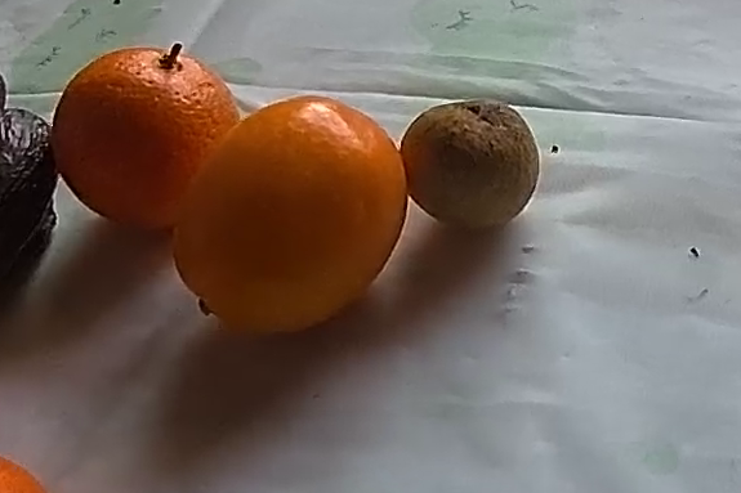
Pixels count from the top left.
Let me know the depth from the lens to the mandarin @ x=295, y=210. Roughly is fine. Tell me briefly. The depth of the mandarin @ x=295, y=210 is 12 cm.
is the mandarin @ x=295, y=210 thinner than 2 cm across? Nope
